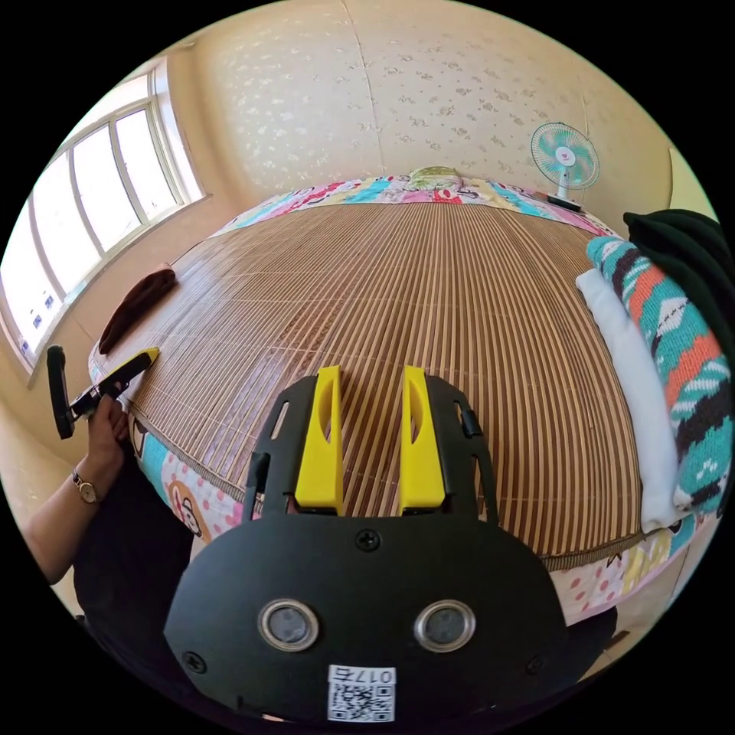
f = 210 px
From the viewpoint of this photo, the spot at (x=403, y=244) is three hundred twenty-seven millimetres away.
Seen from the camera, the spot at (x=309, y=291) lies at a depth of two hundred seventy-three millimetres.
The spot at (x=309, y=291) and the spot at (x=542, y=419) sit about two hundred ninety-six millimetres from each other.
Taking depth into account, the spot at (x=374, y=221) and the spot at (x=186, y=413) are five hundred twenty-one millimetres apart.
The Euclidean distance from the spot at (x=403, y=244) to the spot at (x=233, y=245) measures six hundred six millimetres.
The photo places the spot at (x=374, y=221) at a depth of four hundred thirty-two millimetres.
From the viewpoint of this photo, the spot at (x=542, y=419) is one hundred thirty millimetres away.
